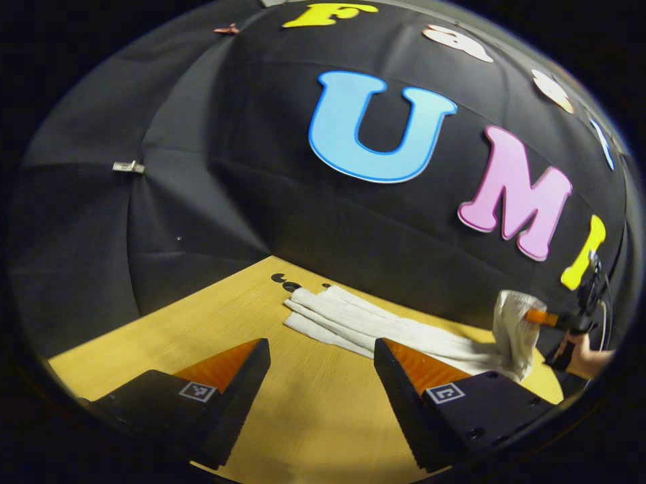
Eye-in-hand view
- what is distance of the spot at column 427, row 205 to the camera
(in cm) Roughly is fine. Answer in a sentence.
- Along the camera's viewing axis, the spot at column 427, row 205 is 45 cm out.
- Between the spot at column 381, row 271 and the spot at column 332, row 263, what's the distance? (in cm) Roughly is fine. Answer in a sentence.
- The distance separating the spot at column 381, row 271 and the spot at column 332, row 263 is roughly 15 cm.
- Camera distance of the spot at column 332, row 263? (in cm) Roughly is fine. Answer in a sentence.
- The spot at column 332, row 263 appears at a camera distance of 64 cm.
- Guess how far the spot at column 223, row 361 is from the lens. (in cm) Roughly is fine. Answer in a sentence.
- The depth of the spot at column 223, row 361 is 10 cm.
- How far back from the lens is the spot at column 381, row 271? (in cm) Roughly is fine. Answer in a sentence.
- The spot at column 381, row 271 is at a depth of 58 cm.
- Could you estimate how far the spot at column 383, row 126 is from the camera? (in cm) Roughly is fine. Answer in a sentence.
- The scene depth at the spot at column 383, row 126 is 41 cm.
